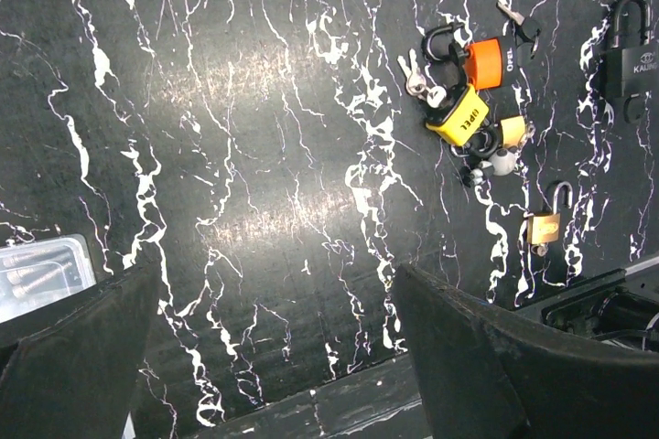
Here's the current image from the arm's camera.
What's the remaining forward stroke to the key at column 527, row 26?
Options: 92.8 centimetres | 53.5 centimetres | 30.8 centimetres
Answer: 30.8 centimetres
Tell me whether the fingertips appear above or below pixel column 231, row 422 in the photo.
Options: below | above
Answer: above
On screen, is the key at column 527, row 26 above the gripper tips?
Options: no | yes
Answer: yes
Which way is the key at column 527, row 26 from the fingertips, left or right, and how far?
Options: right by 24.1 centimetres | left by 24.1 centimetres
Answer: right by 24.1 centimetres
